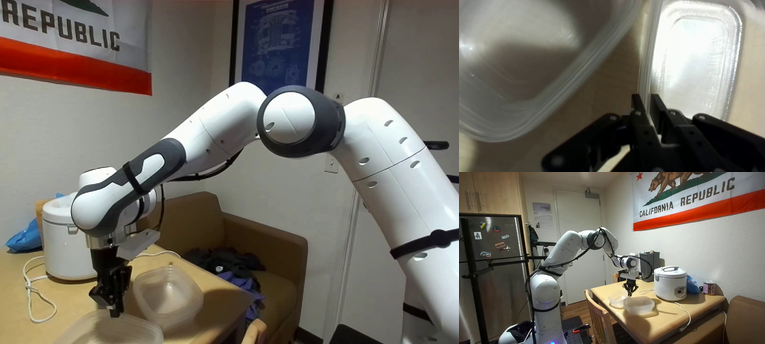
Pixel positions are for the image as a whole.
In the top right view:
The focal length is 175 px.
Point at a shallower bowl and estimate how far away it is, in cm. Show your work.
Location: (696, 71)
Edges: (646, 49), (739, 62)
Apparent span = √((739 - 646)² + (62 - 49)²) = 94 px
True span ≈ 12.5 cm
Depth = focal length × true span / apparent span = 175 × 12.5 / 94 = 23.3 cm
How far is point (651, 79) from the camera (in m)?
0.224
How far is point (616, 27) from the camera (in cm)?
20.8
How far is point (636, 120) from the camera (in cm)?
11.7
